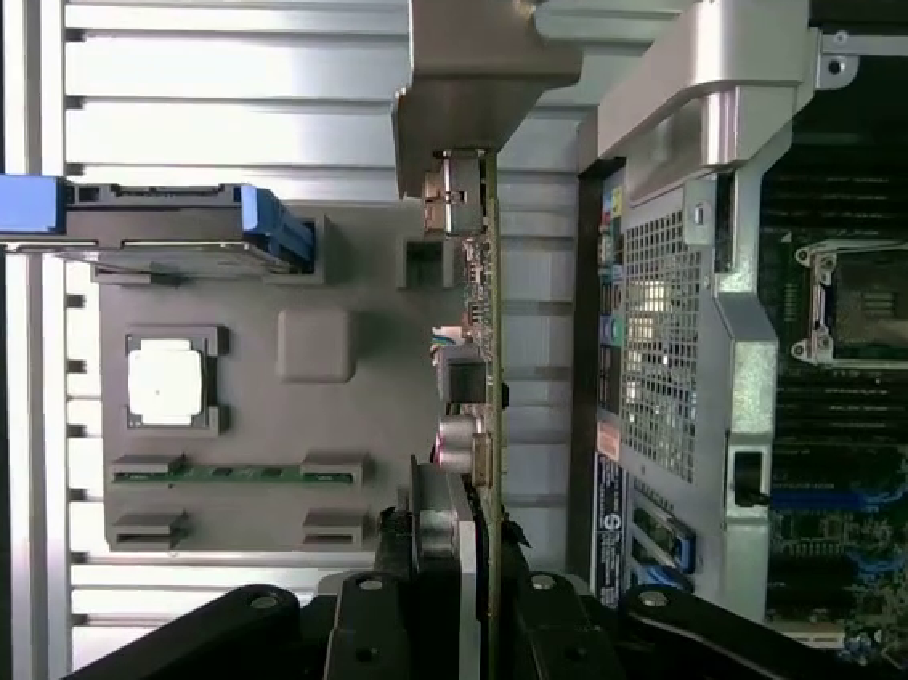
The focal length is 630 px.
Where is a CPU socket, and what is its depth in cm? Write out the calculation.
Position in the image: (867, 284)
Endpoints: (861, 367), (866, 241)
Apparent span = √((866 − 861)² + (367 − 241)²) = 126 px
Real span ≈ 7.4 cm
Depth = focal length × real span ÷ apparent span = 630 × 7.4 ÷ 126 = 37.0 cm
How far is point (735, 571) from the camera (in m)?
0.222
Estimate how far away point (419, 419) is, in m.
0.382
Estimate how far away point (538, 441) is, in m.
0.389
